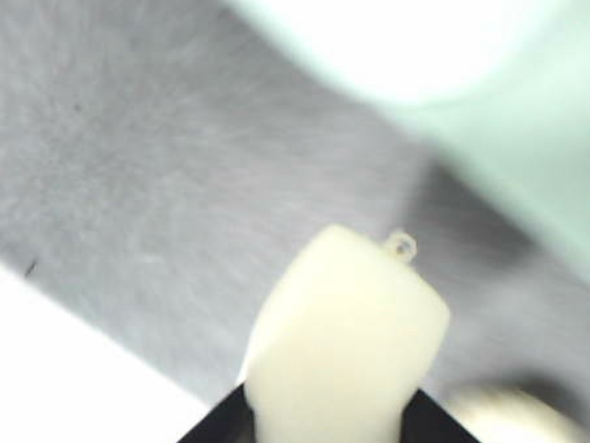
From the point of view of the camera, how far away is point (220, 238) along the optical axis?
0.210m

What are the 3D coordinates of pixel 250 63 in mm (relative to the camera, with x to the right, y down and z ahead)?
(-14, -49, 188)

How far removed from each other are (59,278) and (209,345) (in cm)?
6.3

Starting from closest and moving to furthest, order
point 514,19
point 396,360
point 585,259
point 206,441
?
point 206,441 < point 396,360 < point 514,19 < point 585,259

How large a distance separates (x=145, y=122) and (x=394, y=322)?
0.124 metres

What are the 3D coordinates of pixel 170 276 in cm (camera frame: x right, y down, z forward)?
(-4.6, 2.0, 22.0)

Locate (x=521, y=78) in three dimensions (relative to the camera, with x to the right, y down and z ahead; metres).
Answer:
(0.063, -0.040, 0.166)

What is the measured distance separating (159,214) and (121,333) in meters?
0.054

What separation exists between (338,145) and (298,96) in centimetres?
1.9

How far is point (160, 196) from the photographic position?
0.210 meters

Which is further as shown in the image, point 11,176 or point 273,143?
point 11,176

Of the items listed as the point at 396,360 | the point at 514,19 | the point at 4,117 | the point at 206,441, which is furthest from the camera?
the point at 4,117

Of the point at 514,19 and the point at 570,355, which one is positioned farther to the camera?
the point at 570,355

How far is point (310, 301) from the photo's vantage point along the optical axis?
4.60 inches

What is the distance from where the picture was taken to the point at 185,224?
21.1 centimetres

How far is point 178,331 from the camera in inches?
8.93

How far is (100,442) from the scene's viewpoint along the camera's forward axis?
0.252 meters

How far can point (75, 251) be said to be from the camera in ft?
0.740

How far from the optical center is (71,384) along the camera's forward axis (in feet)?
0.807

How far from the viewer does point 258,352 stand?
11.5 cm

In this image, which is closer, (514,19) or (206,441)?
(206,441)

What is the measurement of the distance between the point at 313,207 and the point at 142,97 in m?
0.066
